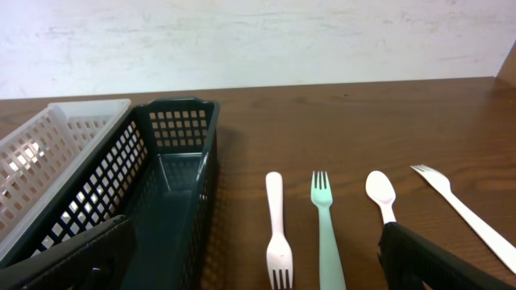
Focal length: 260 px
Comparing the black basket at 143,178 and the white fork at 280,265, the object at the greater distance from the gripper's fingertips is the black basket.
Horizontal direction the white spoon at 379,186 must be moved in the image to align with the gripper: left.
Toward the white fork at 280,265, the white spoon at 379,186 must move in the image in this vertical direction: down.
